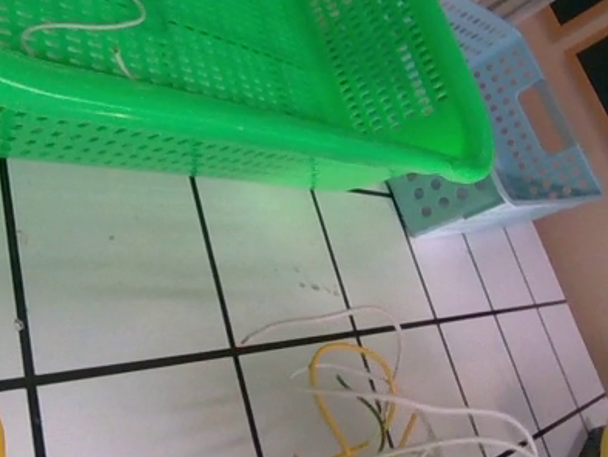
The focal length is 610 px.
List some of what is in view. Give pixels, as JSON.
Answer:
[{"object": "cables", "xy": [380, 448]}]

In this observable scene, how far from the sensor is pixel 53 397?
0.220 metres

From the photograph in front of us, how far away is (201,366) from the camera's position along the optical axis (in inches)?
10.83

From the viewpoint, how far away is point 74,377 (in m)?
0.230

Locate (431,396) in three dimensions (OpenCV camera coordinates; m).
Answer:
(0.082, 0.108, 0.401)

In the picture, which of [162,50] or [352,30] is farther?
[352,30]

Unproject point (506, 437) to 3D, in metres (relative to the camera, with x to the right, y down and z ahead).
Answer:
(0.147, 0.151, 0.450)

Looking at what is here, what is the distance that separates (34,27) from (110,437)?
183 mm

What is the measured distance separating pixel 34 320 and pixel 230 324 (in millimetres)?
97

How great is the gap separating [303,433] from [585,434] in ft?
1.209

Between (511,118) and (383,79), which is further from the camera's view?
(511,118)

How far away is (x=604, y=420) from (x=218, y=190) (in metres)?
0.485

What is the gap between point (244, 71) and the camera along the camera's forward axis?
383 mm

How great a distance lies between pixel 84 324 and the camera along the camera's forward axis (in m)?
0.241

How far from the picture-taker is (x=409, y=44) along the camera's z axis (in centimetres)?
42.2

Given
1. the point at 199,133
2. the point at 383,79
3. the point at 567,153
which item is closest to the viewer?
the point at 199,133

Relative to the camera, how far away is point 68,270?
0.804 ft

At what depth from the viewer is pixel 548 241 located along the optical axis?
75.0 cm
